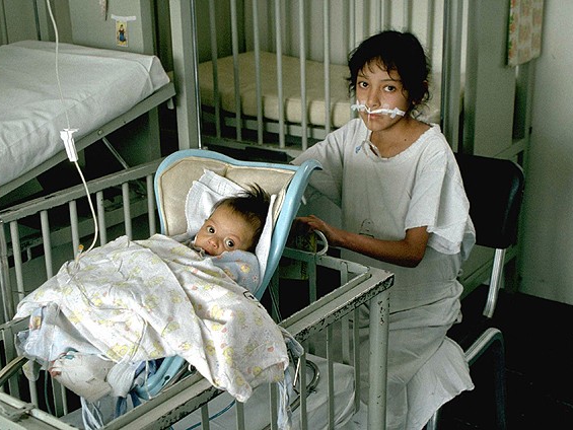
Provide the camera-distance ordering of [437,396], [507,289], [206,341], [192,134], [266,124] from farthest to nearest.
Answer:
[507,289] > [266,124] > [192,134] > [437,396] > [206,341]

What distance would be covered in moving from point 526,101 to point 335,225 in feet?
2.97

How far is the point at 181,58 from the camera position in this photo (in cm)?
220

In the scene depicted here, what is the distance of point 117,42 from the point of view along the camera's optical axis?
241cm

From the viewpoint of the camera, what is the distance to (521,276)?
129 inches

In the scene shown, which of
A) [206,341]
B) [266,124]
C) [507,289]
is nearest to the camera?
[206,341]

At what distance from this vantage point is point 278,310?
6.16 feet

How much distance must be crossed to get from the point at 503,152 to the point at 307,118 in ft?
2.37

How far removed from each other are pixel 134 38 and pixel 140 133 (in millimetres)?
276

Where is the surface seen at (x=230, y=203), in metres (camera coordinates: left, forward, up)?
(0.11, 1.67, 0.02)

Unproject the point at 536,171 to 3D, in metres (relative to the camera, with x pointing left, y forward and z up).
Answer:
(-0.94, 3.12, 0.16)

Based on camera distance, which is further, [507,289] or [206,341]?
[507,289]

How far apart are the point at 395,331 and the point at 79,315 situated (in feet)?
2.84

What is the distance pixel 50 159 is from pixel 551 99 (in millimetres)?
1853

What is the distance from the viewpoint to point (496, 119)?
274cm

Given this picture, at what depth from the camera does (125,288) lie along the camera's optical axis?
135 centimetres

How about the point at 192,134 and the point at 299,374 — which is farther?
the point at 192,134

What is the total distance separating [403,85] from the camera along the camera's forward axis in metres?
1.90

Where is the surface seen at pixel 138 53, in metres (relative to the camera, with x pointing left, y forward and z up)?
(0.42, 2.35, 0.46)

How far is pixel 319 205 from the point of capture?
263cm

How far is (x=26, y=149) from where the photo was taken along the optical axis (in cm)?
198

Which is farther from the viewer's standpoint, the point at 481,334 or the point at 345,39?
the point at 345,39

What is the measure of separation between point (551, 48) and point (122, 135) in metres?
1.58
